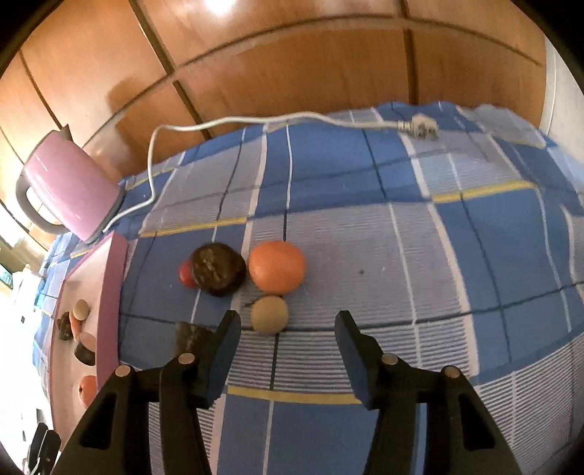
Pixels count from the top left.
If you average the pixel positions of the plug and the red tomato near 185,274, is the result to the right or left of the red tomato near 185,274? Answer: right
The arm must reach the plug, starting from the pale ball; which direction across the image is that, right or left? Answer: right
Would it be accurate to say the pale ball is farther from the camera than the plug? Answer: no
Reading the photo row by row from the top, which of the red tomato near 185,274 or the plug would you reach first? Answer: the plug
